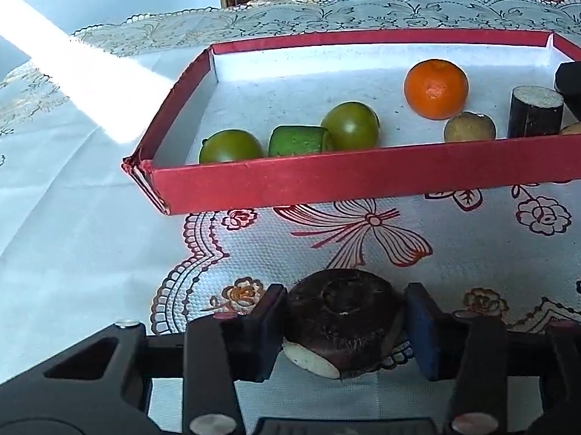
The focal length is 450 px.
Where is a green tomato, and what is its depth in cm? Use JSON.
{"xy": [229, 144], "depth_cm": 21.9}
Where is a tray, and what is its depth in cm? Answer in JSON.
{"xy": [255, 85], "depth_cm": 35.5}
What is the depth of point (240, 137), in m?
0.22
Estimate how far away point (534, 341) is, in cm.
9.0
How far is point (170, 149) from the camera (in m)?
0.25
